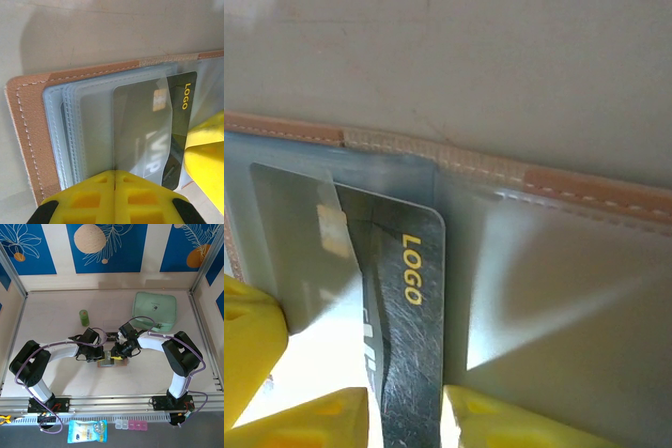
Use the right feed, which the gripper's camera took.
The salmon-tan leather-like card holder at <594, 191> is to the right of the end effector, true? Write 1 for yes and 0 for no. 1
